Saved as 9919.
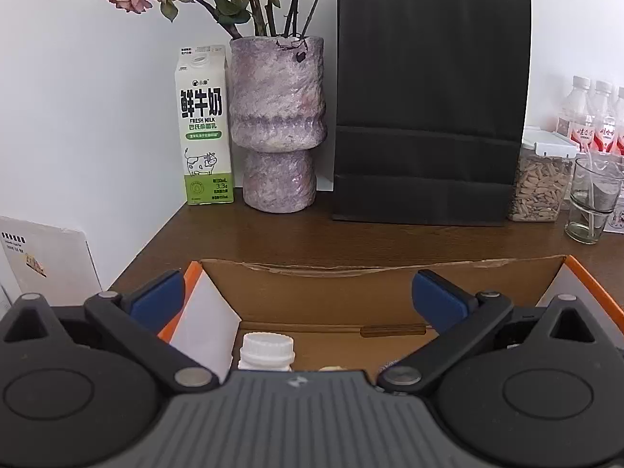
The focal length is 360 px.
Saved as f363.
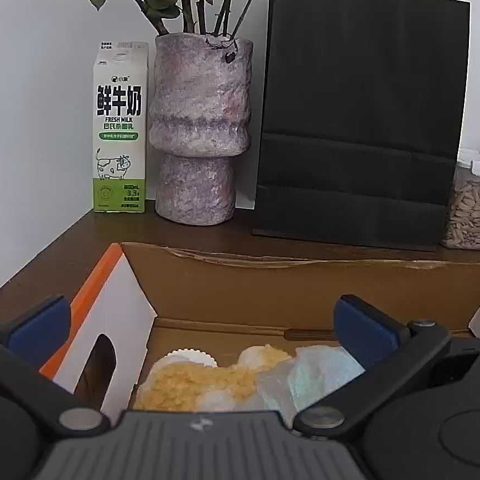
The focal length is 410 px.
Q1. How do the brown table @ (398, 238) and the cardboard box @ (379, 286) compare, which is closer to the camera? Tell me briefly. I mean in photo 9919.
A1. It looks like the cardboard box is nearer.

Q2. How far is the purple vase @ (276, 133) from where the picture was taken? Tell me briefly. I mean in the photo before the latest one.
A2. Looks like 44.5 cm.

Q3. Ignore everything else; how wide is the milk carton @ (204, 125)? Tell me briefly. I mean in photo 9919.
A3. I'd estimate 7.0 cm.

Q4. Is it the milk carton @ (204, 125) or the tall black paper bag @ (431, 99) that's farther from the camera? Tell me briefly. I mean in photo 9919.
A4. The milk carton lies farther out.

